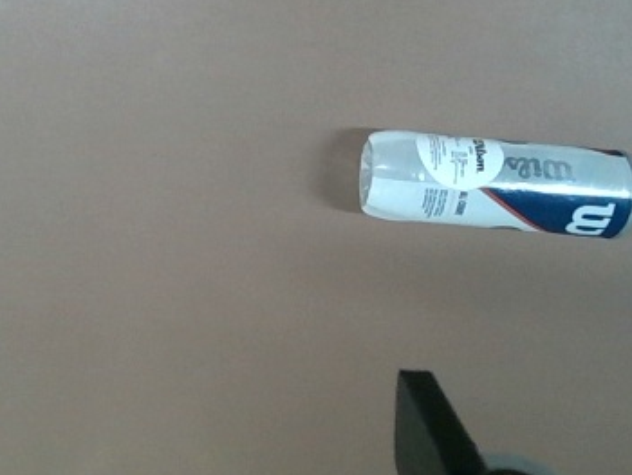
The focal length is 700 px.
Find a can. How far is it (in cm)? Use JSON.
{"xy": [416, 177], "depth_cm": 55.1}
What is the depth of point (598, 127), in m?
0.61
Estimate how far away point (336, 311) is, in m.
0.64
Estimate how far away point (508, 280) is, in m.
0.64
